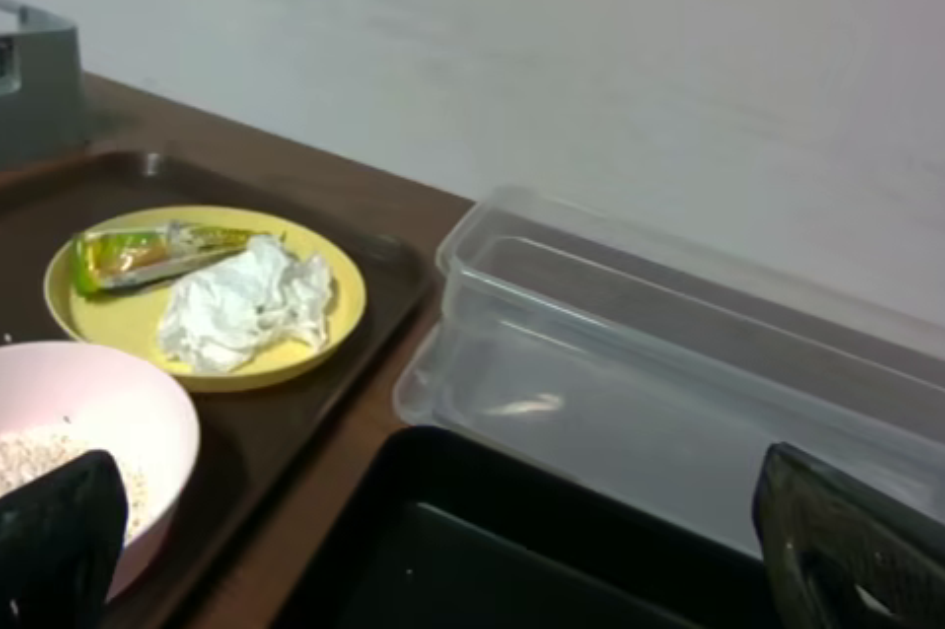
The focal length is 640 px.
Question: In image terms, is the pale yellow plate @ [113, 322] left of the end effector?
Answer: Yes.

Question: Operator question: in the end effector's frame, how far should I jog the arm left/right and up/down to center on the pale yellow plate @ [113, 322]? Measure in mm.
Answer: Shift 178 millimeters left and 104 millimeters down.

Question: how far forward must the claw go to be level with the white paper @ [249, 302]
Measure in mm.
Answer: 258 millimeters ahead.

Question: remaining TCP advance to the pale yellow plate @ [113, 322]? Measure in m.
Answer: Around 0.241 meters forward.

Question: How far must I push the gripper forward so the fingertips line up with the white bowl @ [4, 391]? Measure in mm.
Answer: About 145 millimeters, forward only.

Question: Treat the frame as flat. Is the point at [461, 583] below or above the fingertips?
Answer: In the frame, the point at [461, 583] is below the fingertips.

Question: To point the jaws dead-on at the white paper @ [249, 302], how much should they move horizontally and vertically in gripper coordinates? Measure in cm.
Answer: You'd move 10.4 centimeters left and 10.0 centimeters down.

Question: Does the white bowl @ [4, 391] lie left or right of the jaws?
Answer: The white bowl @ [4, 391]? left.

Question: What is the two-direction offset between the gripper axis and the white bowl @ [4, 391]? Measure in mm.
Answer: Shift 175 millimeters left and 83 millimeters down.

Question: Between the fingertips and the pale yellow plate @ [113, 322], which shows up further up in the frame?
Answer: In the frame, the pale yellow plate @ [113, 322] appears further up.

